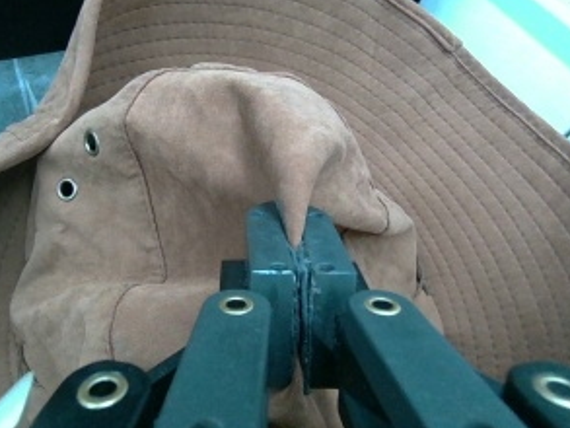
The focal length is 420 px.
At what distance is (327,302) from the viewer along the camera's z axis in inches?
3.21

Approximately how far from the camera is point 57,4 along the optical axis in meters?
1.12

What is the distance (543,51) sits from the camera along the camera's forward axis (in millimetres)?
1302

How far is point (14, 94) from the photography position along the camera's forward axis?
131.3cm

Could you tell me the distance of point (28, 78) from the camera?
1348 millimetres

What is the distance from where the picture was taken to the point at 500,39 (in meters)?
1.38

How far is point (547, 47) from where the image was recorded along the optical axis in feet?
4.23

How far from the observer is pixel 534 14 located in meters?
1.28

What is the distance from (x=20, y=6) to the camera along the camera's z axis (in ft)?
3.52
